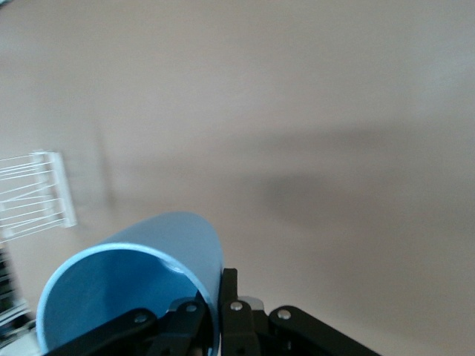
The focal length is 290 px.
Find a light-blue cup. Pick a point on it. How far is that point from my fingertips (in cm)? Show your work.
Where the fingertips would meet: pixel (220, 283), depth: about 16.4 cm
Light-blue cup: pixel (165, 259), depth: about 12.5 cm
Forward = object depth - fingertip depth = 12.5 - 16.4 = -3.9 cm
Right of the fingertips: about -2.1 cm
Down from the fingertips: about -2.5 cm
Total distance = sqrt(forward^2 + right^2 + down^2) = sqrt((-3.9)^2 + (-2.1)^2 + (-2.5)^2) = 5.1 cm
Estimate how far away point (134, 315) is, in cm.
10.9
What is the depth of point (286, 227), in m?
0.444
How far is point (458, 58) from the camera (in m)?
0.290
